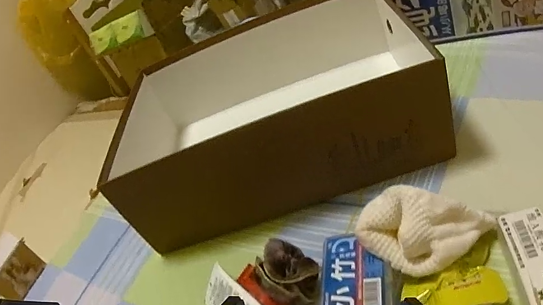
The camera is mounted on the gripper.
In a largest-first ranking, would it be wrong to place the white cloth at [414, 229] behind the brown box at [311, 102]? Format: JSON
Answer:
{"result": "no"}
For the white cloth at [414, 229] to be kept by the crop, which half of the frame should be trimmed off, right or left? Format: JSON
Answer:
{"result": "left"}
